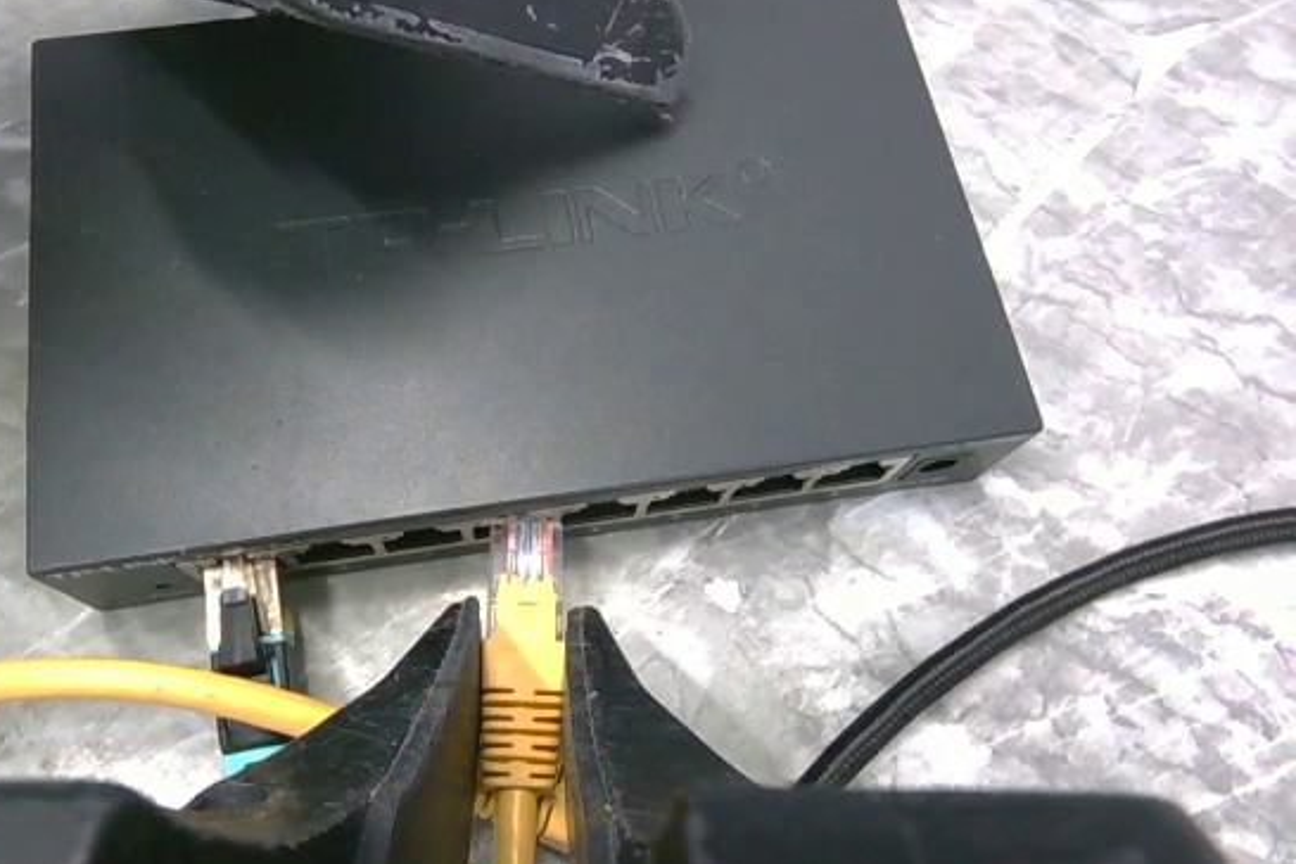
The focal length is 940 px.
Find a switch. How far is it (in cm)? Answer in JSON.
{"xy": [537, 257], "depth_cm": 15.2}
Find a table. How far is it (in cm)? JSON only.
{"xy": [1154, 162], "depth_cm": 19.6}
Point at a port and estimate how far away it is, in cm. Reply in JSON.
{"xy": [596, 516], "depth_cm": 15.8}
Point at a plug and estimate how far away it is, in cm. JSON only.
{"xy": [525, 684], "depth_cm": 14.1}
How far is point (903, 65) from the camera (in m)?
0.166
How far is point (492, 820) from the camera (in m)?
0.138
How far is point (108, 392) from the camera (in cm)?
14.4
